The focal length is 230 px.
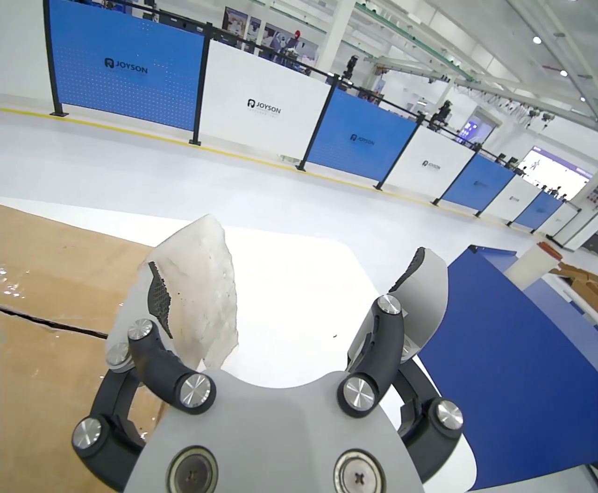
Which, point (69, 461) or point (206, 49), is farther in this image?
point (206, 49)

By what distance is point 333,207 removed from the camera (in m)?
2.530

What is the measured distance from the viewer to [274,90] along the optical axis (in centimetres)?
251.3

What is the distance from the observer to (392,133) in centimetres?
291.7

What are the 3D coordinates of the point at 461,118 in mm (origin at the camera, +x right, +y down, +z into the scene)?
(4430, -3115, 5213)

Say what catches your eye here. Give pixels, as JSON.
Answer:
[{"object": "box", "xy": [55, 279]}]

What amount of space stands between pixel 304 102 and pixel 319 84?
0.249 m

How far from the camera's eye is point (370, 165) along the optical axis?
10.456 feet

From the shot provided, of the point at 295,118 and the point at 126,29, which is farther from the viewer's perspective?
the point at 295,118

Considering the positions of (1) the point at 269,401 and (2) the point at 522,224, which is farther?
(2) the point at 522,224

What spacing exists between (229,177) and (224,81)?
105.6 cm

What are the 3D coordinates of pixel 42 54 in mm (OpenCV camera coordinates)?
(-2115, -1725, 1847)

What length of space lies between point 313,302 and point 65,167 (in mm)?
2121

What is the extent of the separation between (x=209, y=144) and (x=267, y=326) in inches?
110.72

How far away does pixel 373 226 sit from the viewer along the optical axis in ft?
8.087

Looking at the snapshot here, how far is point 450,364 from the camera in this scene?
2.518ft

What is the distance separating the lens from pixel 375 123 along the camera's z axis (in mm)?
2834

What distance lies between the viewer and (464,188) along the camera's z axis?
3.514m
